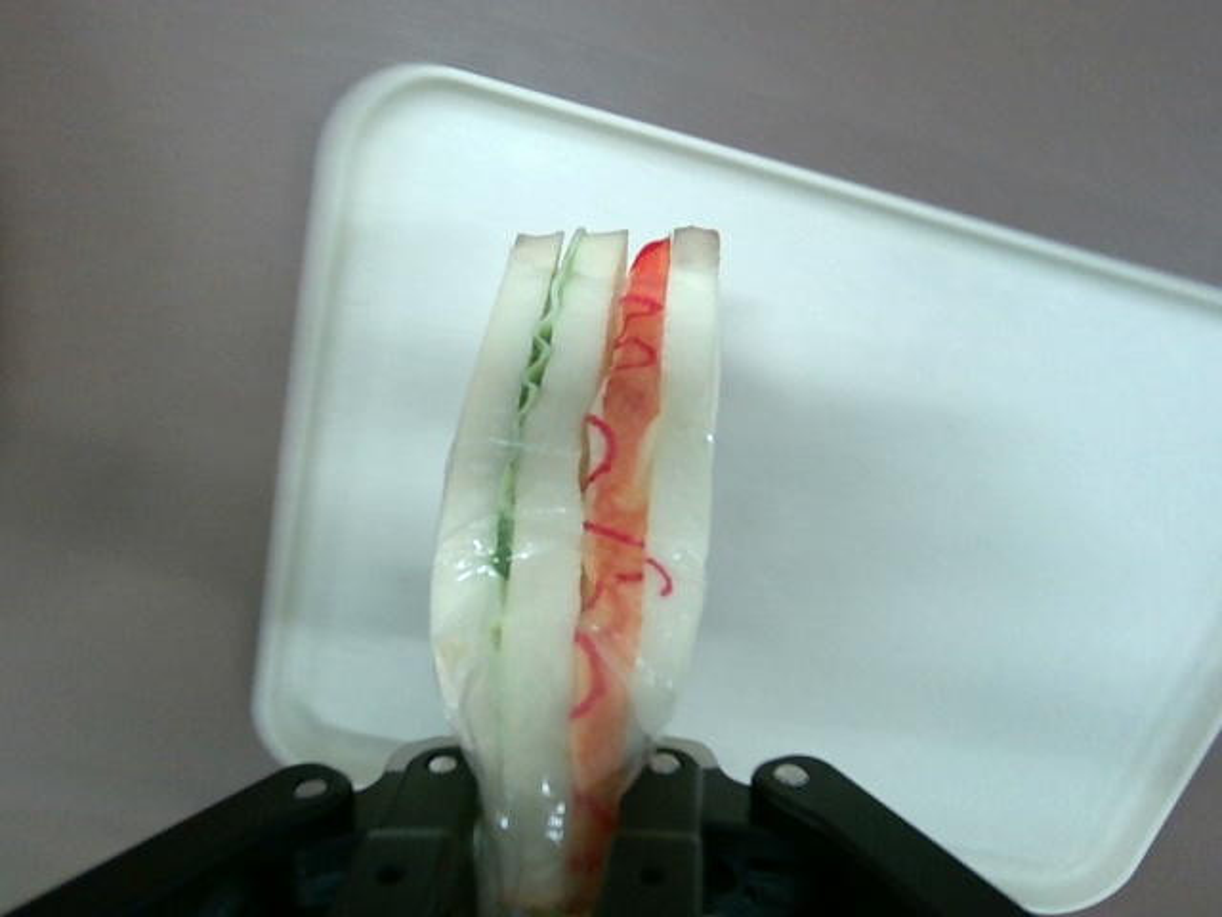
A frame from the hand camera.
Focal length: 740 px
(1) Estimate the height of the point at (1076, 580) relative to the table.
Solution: 0 cm
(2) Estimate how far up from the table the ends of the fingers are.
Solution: 12 cm
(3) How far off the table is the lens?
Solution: 26 cm
